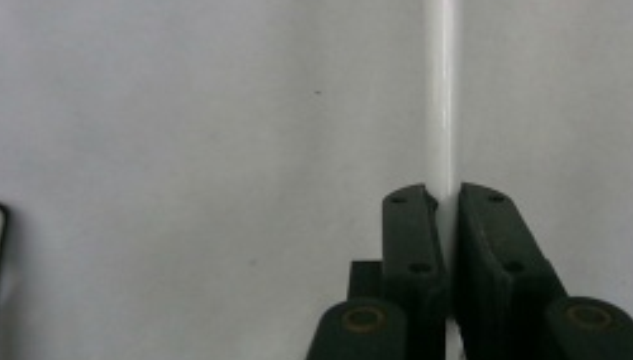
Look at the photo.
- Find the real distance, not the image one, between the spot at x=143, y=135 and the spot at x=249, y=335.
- 0.054 m
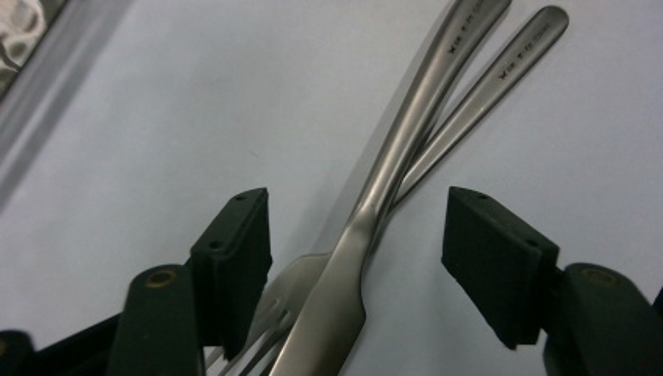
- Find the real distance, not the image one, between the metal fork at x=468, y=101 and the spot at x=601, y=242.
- 0.072 m
